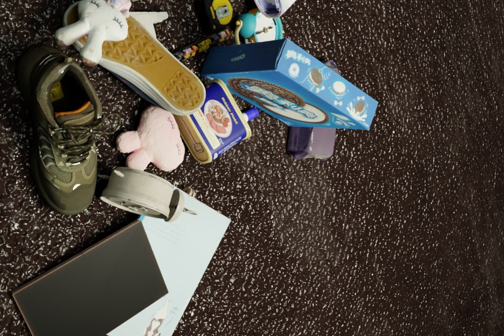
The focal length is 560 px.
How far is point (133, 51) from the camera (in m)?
0.789
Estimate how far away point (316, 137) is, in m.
1.092
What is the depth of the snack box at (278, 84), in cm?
95.0
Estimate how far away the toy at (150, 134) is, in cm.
87.8
